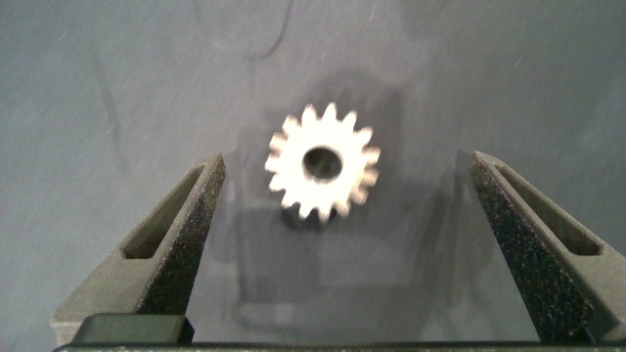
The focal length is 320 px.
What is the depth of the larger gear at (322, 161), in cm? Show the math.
Real size ~ 4.0 cm
Edge pixels: (274, 135), (367, 186)
Apparent size = sqrt((367 - 274)**2 + (186 - 135)**2) = 106 px
Depth = focal length * real size / apparent size = 320 * 4.0 / 106 = 12.1 cm
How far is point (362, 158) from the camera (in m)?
0.116
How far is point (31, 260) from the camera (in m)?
0.164
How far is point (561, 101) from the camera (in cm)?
13.1
